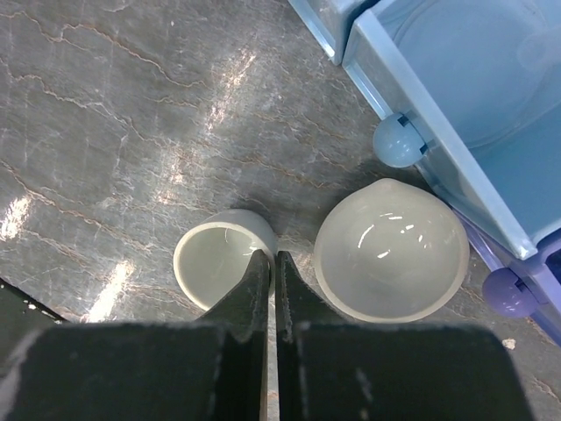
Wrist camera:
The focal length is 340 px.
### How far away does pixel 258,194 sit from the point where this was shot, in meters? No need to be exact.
About 0.17 m.

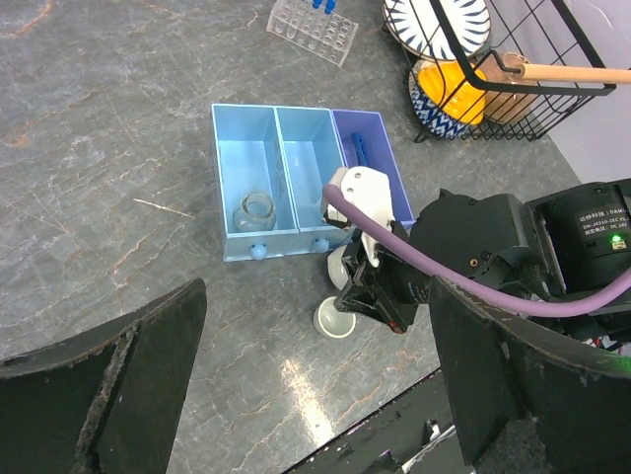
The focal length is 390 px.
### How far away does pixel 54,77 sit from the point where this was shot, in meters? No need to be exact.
About 0.46 m.

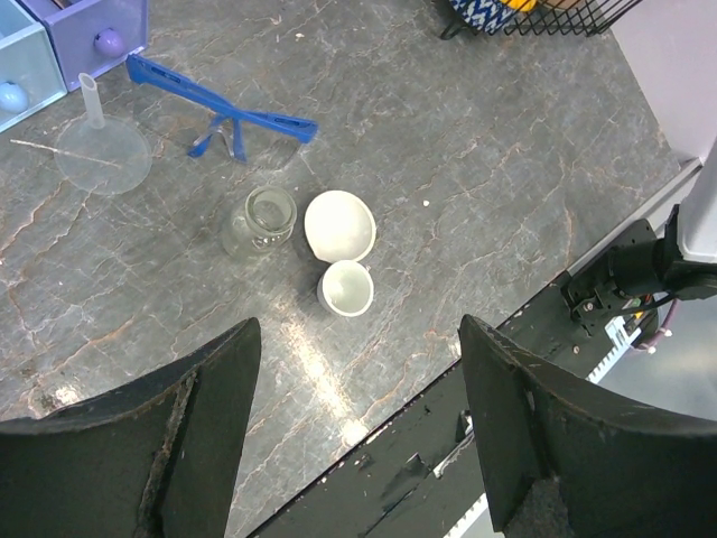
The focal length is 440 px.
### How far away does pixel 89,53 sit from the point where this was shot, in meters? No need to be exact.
About 0.31 m.

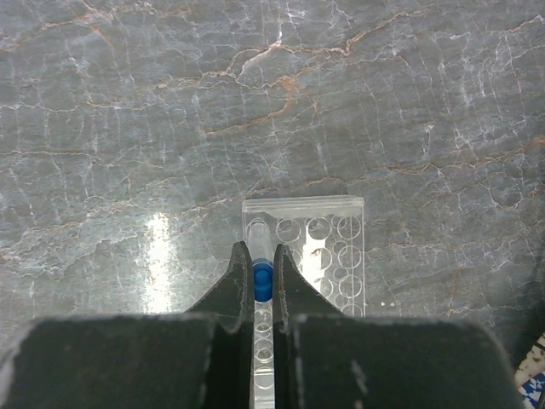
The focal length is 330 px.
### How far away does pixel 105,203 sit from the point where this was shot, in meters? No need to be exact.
About 0.23 m.

